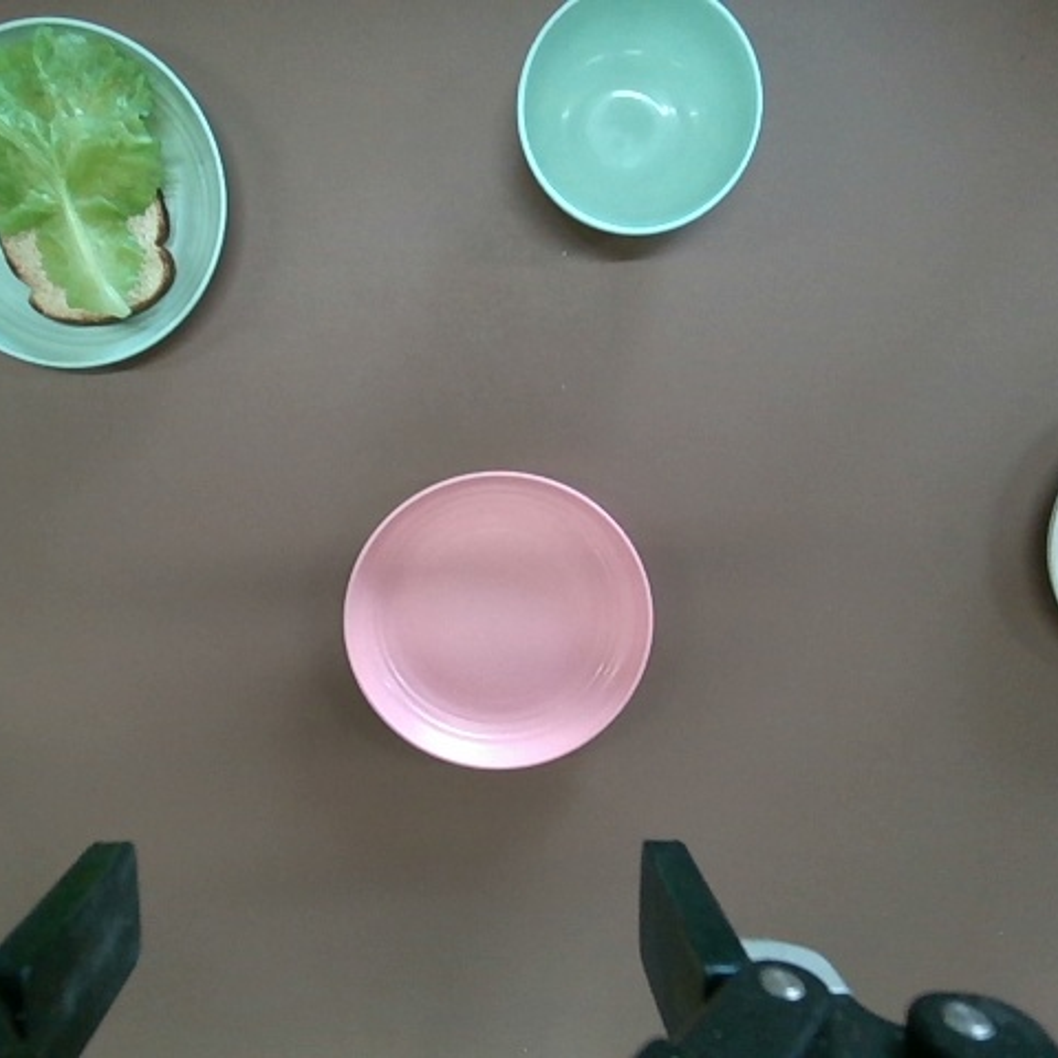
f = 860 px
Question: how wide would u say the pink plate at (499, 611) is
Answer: 19.8 cm.

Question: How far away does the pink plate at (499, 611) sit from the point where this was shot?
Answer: 56.9 cm.

